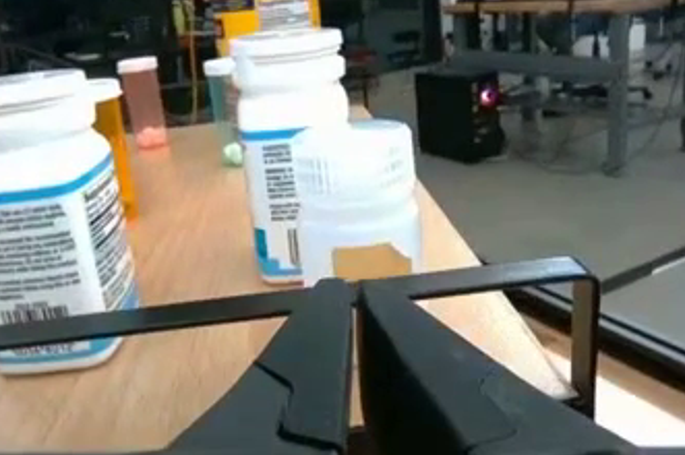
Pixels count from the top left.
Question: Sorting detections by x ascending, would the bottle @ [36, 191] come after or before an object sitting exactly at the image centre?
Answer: Before

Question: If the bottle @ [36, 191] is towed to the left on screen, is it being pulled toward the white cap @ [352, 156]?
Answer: No

